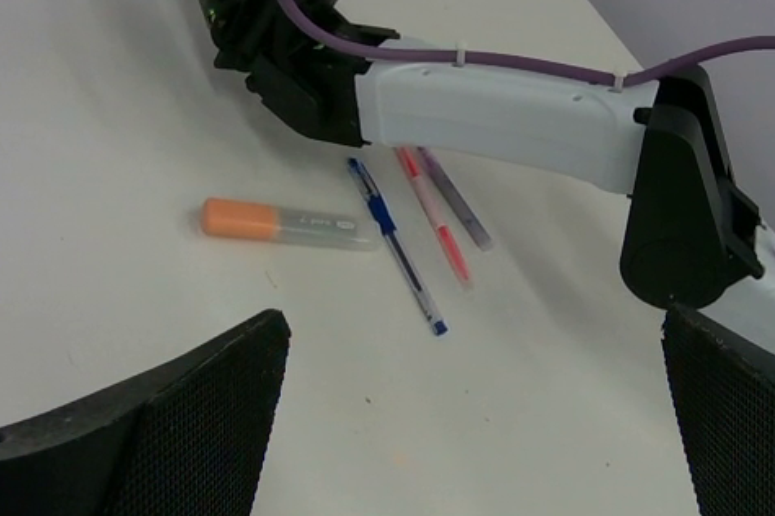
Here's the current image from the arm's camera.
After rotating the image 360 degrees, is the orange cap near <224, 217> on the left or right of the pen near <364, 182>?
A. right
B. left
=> B
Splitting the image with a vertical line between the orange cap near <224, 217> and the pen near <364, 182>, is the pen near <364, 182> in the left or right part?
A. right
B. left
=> A
